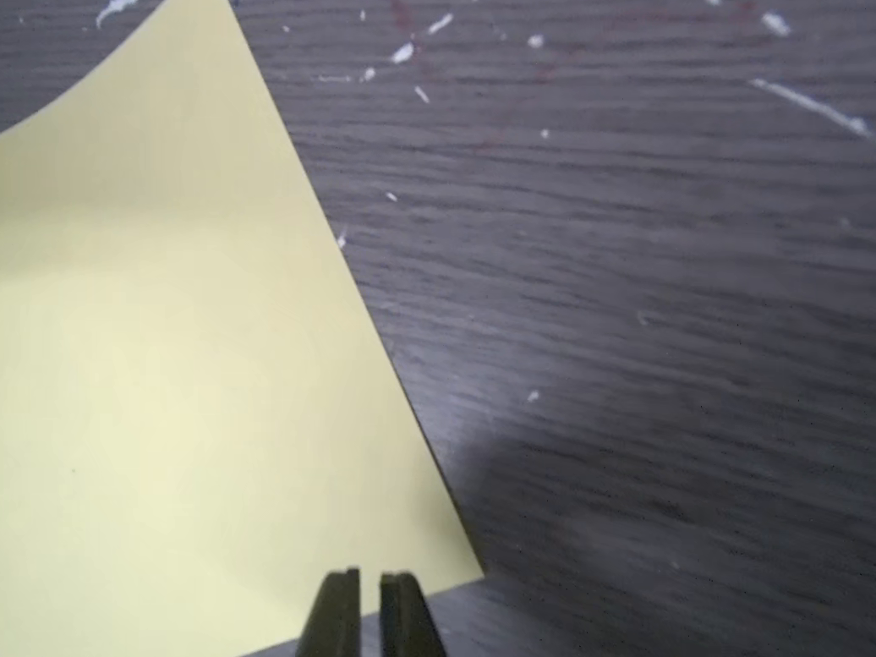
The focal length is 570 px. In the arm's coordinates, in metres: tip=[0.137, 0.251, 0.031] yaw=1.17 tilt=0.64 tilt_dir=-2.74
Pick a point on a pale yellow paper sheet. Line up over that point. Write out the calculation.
Pale yellow paper sheet: at (114, 396)
Spot straight below the gripper: (438, 543)
Gap right in the picture ≈ -0.078 m
Gap up in the picture ≈ 0.021 m
Picture right, in the arm's axes = (cos(yaw), sin(yaw)) = (cos(1.17), sin(1.17)) = (0.390, 0.921)
Picture up, in the arm's axes = (-sin(yaw), cos(yaw)) = (-0.921, 0.390)
Move = gap right × picture right + gap up × picture up = -0.078 × (0.390, 0.921) + 0.021 × (-0.921, 0.390) = (-0.050, -0.064) m
New position = tip + move = (0.137, 0.251) + (-0.050, -0.064) = (0.087, 0.187) m
Length of the move = √((-0.050)² + (-0.064)²) = 0.081 m
Lined up to begin with (within 0.02 m)? 0.081 ≥ 0.02, so no
